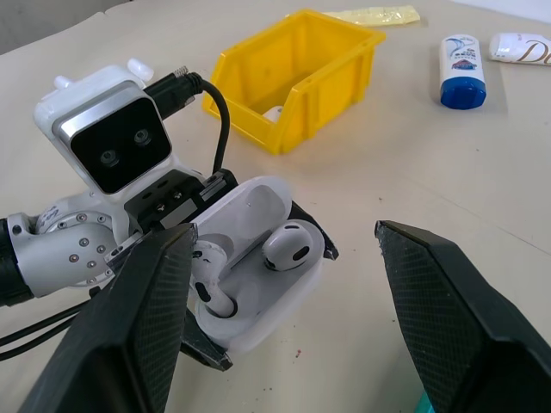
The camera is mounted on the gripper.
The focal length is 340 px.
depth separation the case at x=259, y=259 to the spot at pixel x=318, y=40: 11.5 inches
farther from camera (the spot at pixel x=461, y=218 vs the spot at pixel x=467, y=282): the spot at pixel x=461, y=218
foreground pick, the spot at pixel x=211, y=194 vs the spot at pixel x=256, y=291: the spot at pixel x=256, y=291
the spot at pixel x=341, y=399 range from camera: 8.8 inches
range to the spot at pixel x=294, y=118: 13.1 inches
